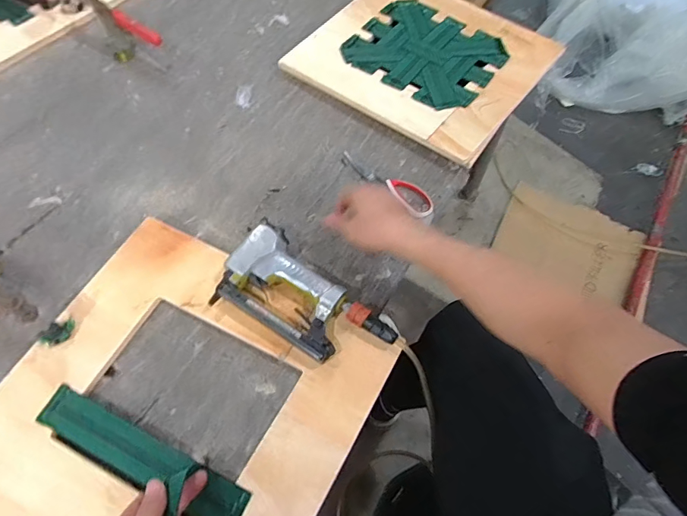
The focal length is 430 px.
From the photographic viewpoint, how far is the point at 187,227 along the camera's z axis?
0.700 meters

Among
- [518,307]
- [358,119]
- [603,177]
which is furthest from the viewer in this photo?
[603,177]

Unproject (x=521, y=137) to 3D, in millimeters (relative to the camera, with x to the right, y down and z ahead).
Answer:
(628, -421, 1453)

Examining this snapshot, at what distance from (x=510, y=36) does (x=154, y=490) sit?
99.8cm

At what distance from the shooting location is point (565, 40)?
1.687m

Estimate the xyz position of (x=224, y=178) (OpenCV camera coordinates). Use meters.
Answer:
(-0.199, -0.135, 0.746)

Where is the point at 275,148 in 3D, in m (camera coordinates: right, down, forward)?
(-0.119, -0.196, 0.780)

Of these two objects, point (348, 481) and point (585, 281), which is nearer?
point (348, 481)

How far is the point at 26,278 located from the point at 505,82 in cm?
86.4

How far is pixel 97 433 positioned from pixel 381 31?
849 millimetres

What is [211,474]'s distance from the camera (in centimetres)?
50.7

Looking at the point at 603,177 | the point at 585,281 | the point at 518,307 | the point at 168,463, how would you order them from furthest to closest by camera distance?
the point at 603,177
the point at 585,281
the point at 168,463
the point at 518,307

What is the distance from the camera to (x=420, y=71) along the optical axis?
818 millimetres

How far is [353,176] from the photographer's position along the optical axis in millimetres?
743

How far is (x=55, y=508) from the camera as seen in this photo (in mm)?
503

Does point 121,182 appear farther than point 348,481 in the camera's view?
No

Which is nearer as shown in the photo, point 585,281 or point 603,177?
point 585,281

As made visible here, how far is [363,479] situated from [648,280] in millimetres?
976

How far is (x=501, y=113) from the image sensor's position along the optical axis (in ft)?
2.506

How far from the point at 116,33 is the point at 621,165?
1.486 meters

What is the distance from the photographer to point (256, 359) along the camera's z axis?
59.1 cm

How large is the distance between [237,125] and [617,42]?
1.555 meters

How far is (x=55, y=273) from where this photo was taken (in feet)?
2.179
